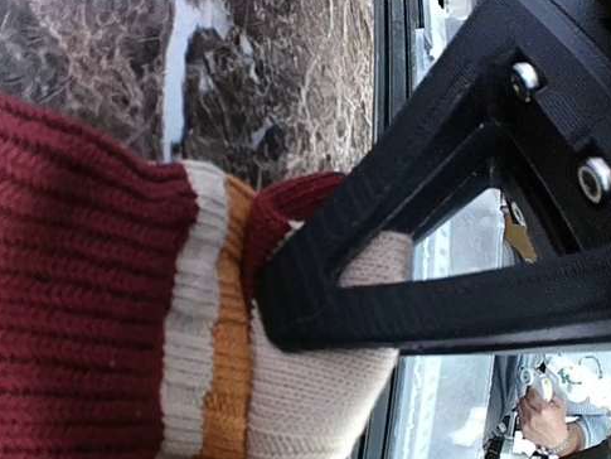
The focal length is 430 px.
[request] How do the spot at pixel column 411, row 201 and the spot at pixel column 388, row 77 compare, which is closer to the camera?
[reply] The spot at pixel column 411, row 201.
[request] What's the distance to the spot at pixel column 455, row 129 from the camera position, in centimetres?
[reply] Approx. 7.2cm.
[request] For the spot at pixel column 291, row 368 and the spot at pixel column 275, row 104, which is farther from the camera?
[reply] The spot at pixel column 275, row 104.
